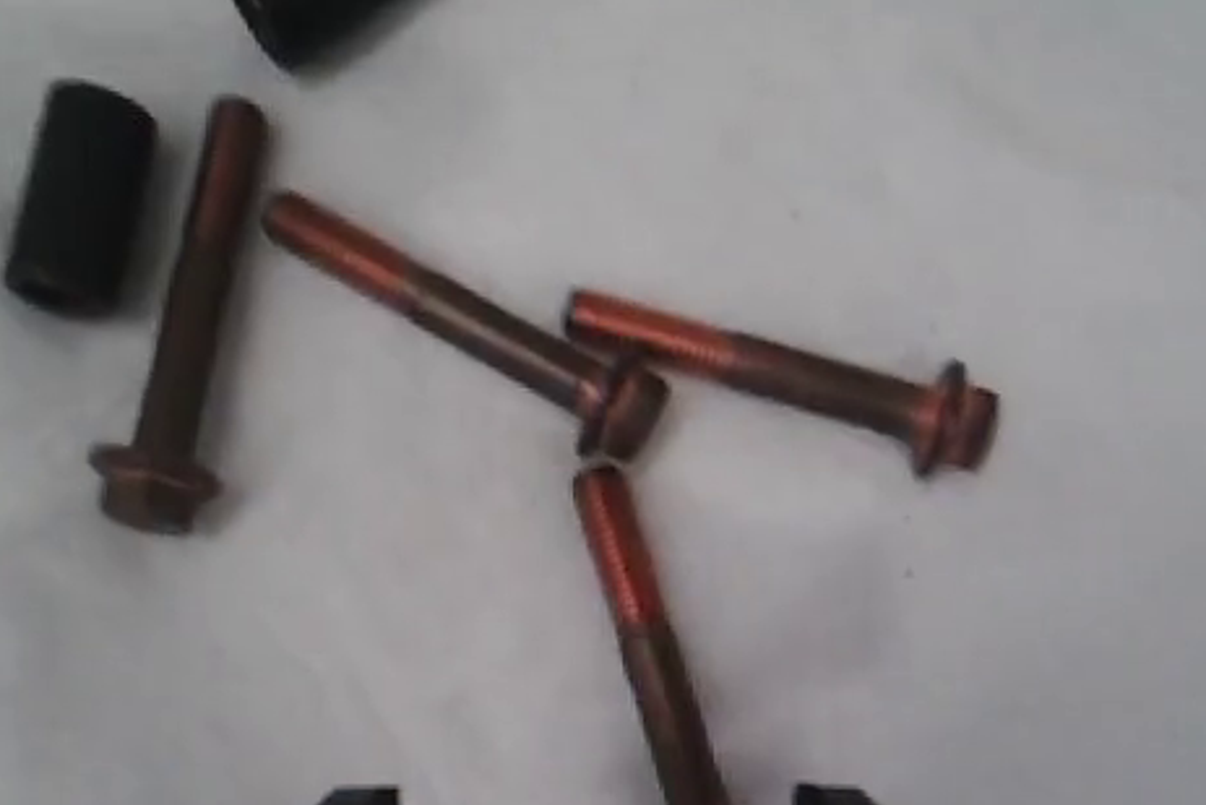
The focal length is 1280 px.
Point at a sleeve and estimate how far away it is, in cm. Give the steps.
Location: (82, 191)
Edge pixels: (56, 314), (111, 91)
Apparent size = sqrt((111 - 56)**2 + (314 - 91)**2) = 230 px
Actual size ~ 3.3 cm
Distance from the camera = focal length * actual size / apparent size = 1280 * 3.3 / 230 = 18.4 cm
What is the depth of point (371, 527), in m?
0.192
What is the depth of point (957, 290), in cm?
20.9
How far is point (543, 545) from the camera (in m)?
0.195
